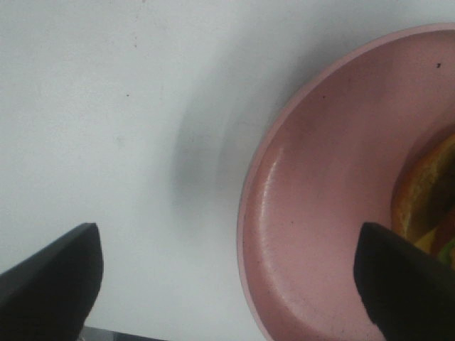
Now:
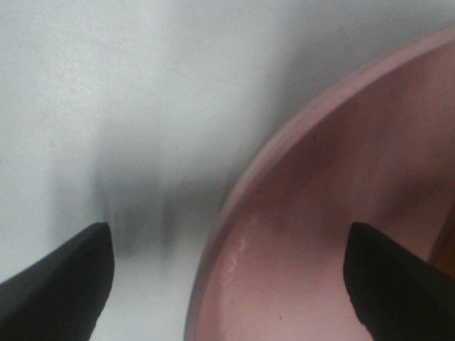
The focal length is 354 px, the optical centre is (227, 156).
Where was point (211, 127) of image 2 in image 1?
[261, 90]
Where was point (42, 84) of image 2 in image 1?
[166, 53]
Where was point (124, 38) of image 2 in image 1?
[218, 30]
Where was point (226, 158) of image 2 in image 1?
[268, 111]
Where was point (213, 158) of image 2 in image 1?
[260, 110]
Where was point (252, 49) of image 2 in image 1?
[290, 44]
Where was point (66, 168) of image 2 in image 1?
[170, 108]
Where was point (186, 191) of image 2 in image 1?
[241, 131]
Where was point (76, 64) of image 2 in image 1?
[187, 43]
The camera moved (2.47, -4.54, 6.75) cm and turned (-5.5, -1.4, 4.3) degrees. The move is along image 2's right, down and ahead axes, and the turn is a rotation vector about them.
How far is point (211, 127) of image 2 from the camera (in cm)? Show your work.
In image 1: (261, 90)
Lens distortion: small
With the camera's turn undone = (261, 90) rotated by (5.5, 1.4, -4.3) degrees = (264, 51)
Disparity in y = 51 - 127 = -76 px
Pixels from centre = 51 - 156 = -105 px
Depth = (focal length * move down - pixels from centre * move ahead) / disparity = (354 * (-4.54) - (-105) * 6.75) / (-76) = (-1607.16 - (-708.75)) / (-76) = -898.41 / (-76) = 11.8 cm
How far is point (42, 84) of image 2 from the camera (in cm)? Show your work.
In image 1: (166, 53)
Lens distortion: small
With the camera's turn undone = (166, 53) rotated by (5.5, 1.4, -4.3) degrees = (164, 20)
Disparity in x = 164 - 42 = 122 px
Pixels from centre = 164 - 227 = -63 px
Depth = (focal length * move right - pixels from centre * move ahead) / disparity = (354 * 2.47 - (-63) * 6.75) / 122 = (874.38 - (-425.25)) / 122 = 1299.63 / 122 = 10.7 cm
